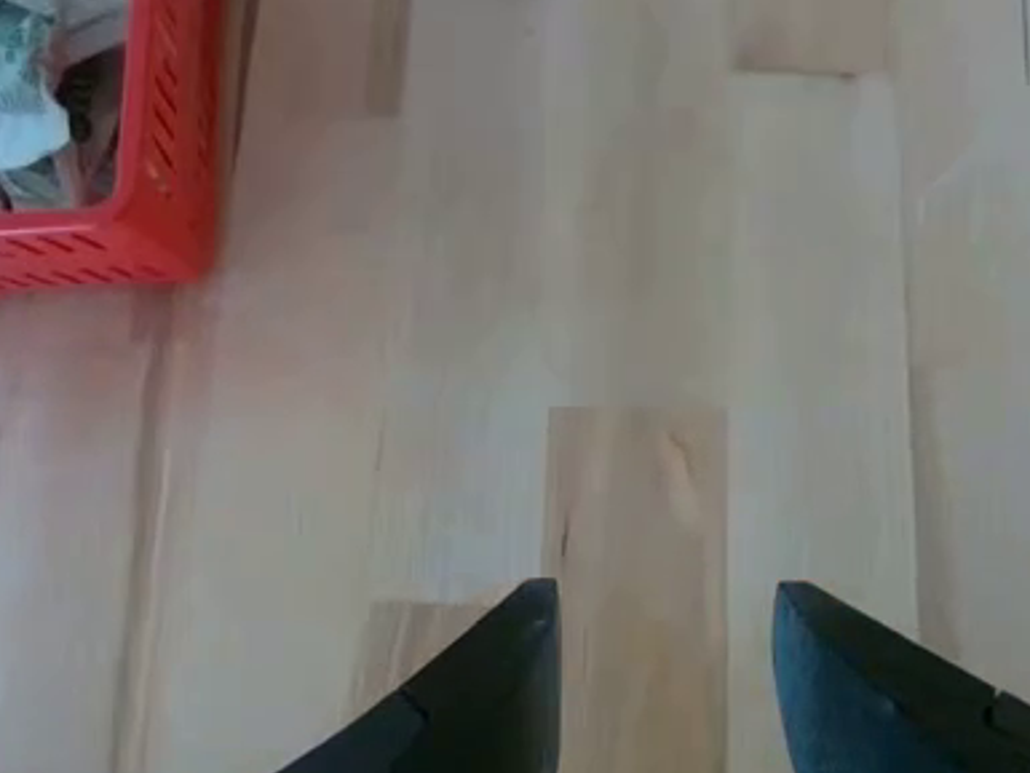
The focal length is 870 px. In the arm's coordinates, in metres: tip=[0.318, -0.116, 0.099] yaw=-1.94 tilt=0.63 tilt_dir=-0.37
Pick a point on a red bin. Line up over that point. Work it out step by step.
Red bin: pixel (129, 242)
Where the gripper would land: (636, 663)
Error right in the picture ≈ -0.107 m
Error up in the picture ≈ 0.085 m
Picture right, in the arm's axes = (cos(yaw), sin(yaw)) = (cos(-1.94), sin(-1.94)) = (-0.361, -0.933)
Picture up, in the arm's axes = (-sin(yaw), cos(yaw)) = (0.933, -0.361)
Move = error right × picture right + error up × picture up = -0.107 × (-0.361, -0.933) + 0.085 × (0.933, -0.361) = (0.118, 0.069) m
Goal = tip + move = (0.318, -0.116) + (0.118, 0.069) = (0.436, -0.047) m
Length of the move = √(0.118² + 0.069²) = 0.137 m
Already lined up (within 0.02 m)? 0.137 ≥ 0.02, so no
